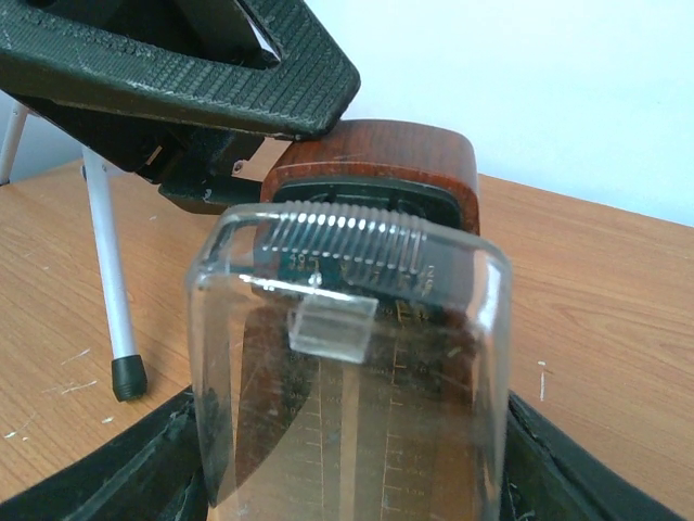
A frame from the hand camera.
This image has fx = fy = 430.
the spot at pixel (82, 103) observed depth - 8.8 centimetres
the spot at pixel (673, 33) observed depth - 36.2 centimetres
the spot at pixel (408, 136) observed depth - 8.3 centimetres
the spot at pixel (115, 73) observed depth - 7.9 centimetres
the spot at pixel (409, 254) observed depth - 6.5 centimetres
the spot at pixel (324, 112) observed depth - 8.0 centimetres
